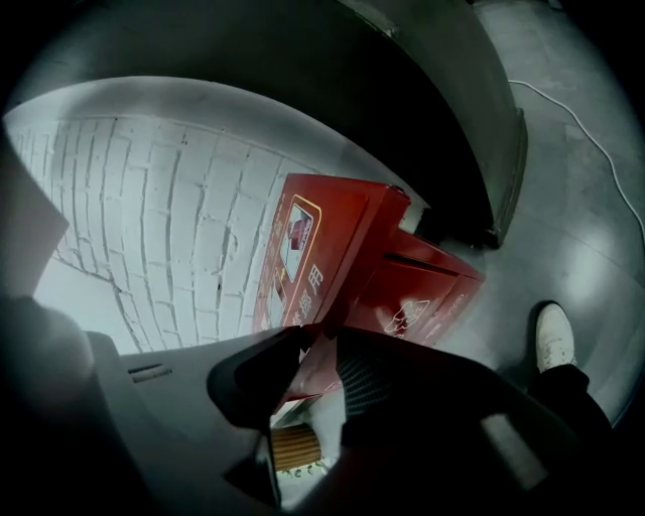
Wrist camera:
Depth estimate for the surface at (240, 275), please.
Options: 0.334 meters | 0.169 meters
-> 0.334 meters
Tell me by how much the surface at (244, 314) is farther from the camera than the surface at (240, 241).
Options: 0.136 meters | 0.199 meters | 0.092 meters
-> 0.092 meters
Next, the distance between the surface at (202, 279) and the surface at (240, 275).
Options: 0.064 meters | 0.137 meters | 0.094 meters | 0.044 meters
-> 0.094 meters
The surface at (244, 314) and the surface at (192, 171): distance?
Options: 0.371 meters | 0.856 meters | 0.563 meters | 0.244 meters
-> 0.371 meters
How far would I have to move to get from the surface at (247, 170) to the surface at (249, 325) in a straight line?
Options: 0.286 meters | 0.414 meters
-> 0.414 meters
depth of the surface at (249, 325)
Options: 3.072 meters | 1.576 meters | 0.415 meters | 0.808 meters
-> 0.415 meters
